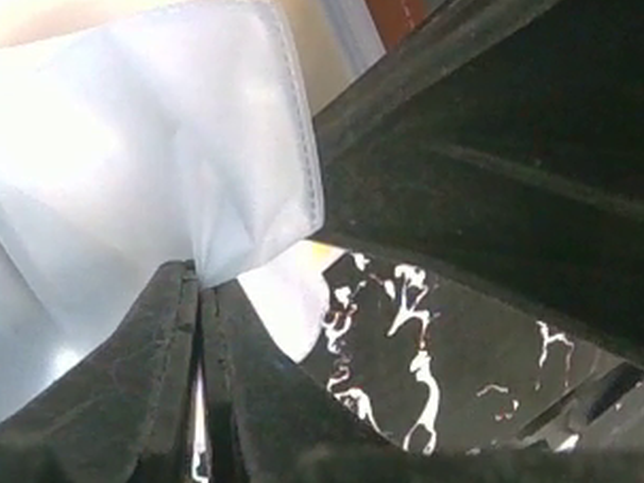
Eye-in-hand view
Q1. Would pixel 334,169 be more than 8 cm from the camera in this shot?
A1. Yes.

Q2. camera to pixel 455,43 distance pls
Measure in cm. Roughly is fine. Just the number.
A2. 11

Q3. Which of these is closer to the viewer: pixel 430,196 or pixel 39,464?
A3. pixel 39,464

